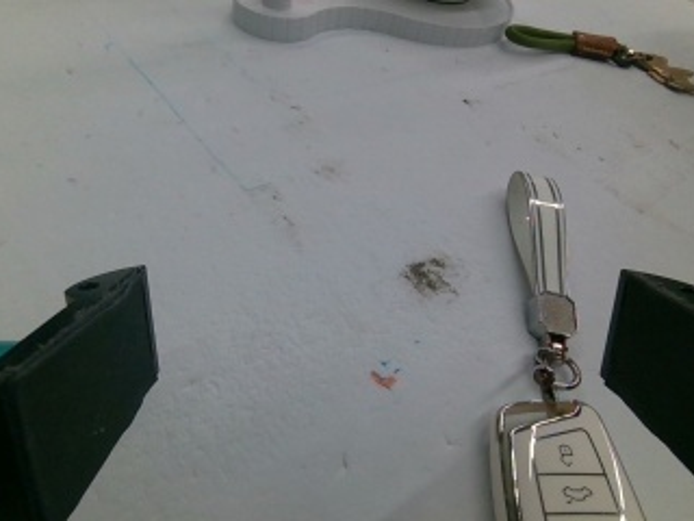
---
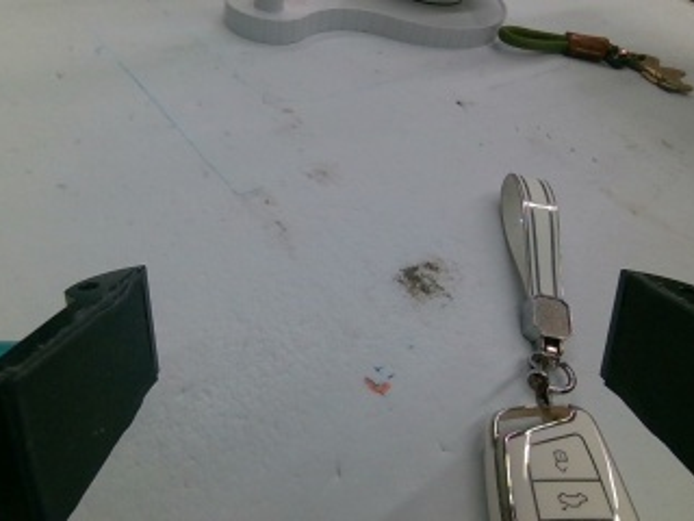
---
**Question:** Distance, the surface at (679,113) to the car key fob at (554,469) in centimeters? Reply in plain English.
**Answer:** ~34.0cm

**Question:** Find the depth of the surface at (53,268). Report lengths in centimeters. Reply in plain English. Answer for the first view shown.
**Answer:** It's 16.6cm away.

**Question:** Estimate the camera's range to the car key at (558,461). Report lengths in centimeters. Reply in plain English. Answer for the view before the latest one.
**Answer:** Estimated at 14.0cm.

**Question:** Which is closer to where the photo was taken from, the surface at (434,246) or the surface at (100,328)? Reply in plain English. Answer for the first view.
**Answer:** The surface at (100,328) is closer to the camera.

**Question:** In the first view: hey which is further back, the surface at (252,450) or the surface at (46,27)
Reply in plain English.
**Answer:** I'd go with the surface at (46,27).

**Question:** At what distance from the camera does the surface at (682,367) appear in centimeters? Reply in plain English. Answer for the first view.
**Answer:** Roughly 8.2cm from the viewpoint.

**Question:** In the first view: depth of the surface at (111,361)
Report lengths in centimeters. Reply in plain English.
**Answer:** Estimated at 7.4cm.

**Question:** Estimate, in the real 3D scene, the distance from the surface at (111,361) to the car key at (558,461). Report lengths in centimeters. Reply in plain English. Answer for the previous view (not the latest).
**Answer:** I get 12.7cm.

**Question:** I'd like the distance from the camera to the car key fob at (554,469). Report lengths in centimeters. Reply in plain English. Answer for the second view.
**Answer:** It's 13.9cm away.

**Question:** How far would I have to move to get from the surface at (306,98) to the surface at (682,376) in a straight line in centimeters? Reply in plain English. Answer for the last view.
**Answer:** Straight line: 23.8cm.

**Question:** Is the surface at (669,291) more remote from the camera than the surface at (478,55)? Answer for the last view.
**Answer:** no

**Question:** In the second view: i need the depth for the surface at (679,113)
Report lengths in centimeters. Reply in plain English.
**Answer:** About 36.1cm from the camera.

